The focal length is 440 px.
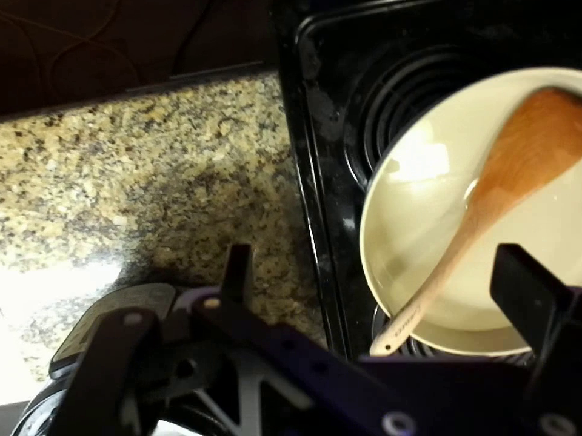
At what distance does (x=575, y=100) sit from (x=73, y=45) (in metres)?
1.264

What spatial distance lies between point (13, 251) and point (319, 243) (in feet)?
1.192

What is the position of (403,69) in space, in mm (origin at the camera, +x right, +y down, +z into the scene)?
(105, -138, 414)

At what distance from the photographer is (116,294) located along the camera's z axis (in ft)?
1.581

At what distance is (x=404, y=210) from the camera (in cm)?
44.7

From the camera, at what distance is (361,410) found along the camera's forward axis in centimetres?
7.2

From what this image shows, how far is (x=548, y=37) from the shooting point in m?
0.415

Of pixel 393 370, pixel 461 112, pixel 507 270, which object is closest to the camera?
pixel 393 370

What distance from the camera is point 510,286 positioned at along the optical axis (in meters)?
0.149

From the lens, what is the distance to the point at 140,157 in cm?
49.4

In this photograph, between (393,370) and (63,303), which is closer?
(393,370)

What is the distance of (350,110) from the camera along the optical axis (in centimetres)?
42.8

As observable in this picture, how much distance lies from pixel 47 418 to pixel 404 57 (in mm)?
442

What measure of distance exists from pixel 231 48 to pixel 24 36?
56.8 cm

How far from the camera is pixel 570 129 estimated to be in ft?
1.357

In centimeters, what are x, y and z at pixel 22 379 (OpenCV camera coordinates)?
(-36.1, 21.8, 60.0)

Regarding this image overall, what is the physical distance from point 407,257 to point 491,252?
0.099 metres

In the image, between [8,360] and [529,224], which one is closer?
[529,224]

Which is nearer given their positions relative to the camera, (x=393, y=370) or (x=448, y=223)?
(x=393, y=370)

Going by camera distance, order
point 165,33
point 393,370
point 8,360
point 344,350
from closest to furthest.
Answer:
point 393,370, point 344,350, point 8,360, point 165,33

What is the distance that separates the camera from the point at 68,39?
1239mm

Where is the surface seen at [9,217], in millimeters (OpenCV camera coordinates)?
(-324, 0, 513)

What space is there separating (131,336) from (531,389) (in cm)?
8.2
